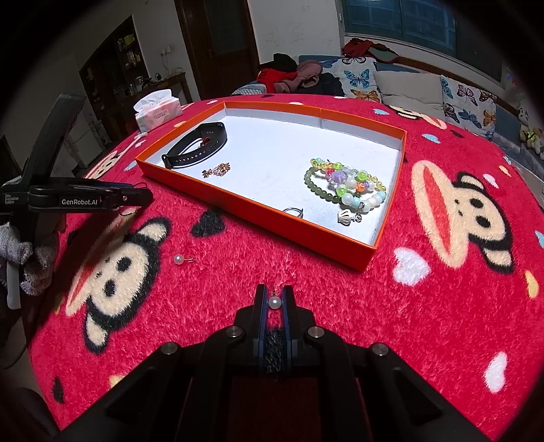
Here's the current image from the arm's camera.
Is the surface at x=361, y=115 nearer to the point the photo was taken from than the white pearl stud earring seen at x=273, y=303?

No.

